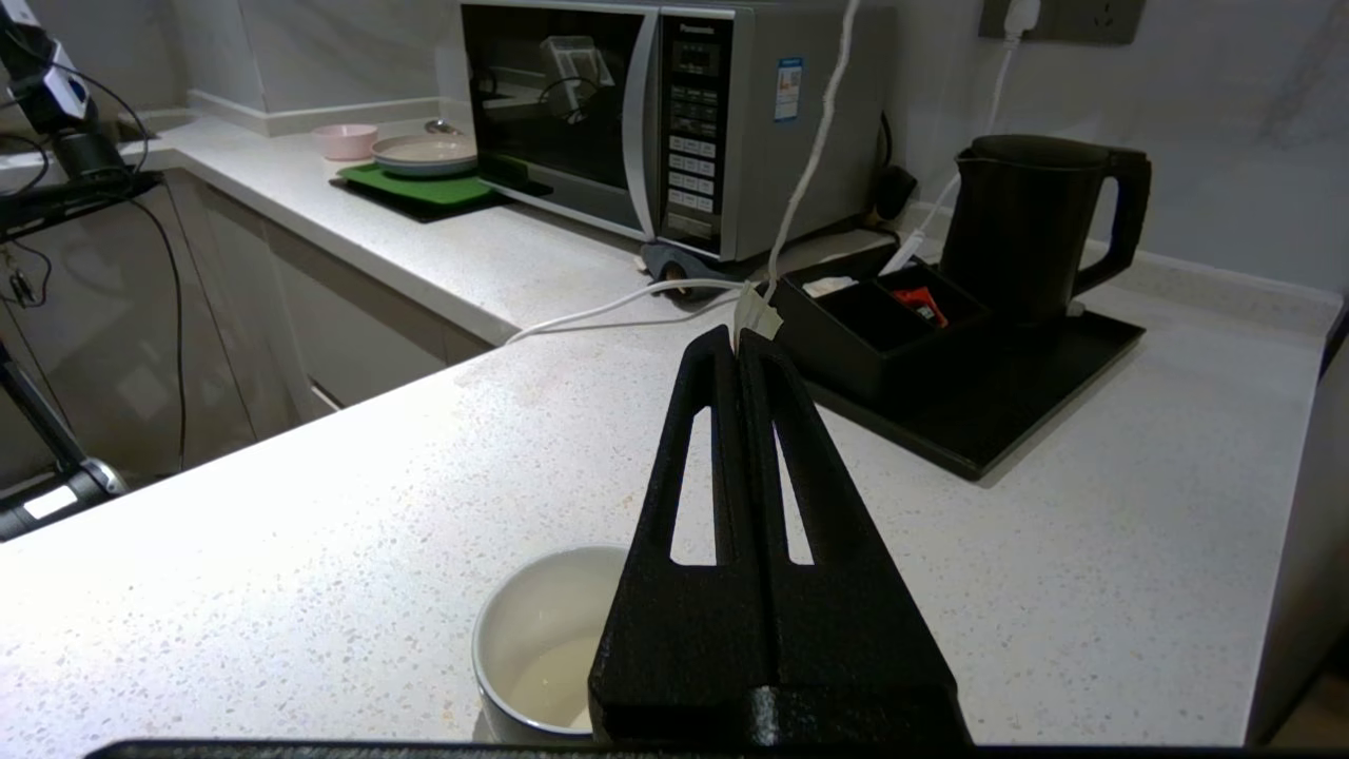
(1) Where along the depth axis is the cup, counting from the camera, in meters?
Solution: ~0.286 metres
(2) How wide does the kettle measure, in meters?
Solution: ~0.165 metres
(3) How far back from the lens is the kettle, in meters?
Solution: ~0.600 metres
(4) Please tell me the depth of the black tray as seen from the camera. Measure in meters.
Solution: ~0.562 metres
